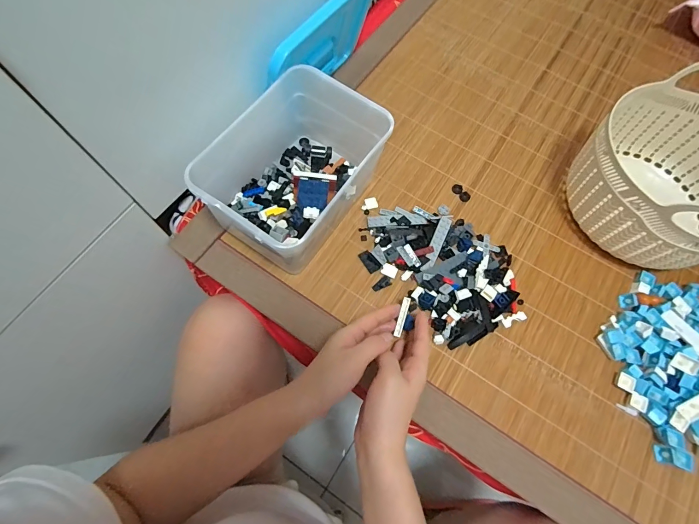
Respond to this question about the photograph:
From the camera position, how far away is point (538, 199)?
53.2 cm

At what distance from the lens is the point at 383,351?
14.40 inches

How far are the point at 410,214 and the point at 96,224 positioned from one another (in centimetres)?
36.9

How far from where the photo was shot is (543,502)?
39.7 cm

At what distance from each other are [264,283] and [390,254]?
16.8cm

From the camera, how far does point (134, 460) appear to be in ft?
1.150

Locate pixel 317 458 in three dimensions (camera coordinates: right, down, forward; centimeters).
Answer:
(-6.8, 42.4, 77.7)

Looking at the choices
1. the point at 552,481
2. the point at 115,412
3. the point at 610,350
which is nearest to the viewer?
the point at 552,481

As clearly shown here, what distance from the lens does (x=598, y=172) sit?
1.443 ft

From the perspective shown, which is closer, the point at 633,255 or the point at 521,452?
the point at 521,452

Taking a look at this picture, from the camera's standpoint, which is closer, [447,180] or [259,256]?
[259,256]

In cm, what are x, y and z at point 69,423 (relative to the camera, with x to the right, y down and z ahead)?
(-37.3, 21.5, 48.2)

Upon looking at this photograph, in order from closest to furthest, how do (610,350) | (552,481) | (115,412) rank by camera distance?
(552,481) < (610,350) < (115,412)

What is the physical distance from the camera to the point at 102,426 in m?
0.523

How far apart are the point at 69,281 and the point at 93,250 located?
0.129 feet

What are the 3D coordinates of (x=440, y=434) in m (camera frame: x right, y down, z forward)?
(0.104, 0.198, 0.412)

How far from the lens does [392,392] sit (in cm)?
33.8

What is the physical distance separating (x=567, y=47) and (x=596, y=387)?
590mm

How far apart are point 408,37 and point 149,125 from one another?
1.558ft

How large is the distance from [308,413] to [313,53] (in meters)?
0.460

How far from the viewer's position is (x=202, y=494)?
0.329 meters

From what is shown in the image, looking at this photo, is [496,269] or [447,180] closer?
[496,269]

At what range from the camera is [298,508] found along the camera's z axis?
452mm
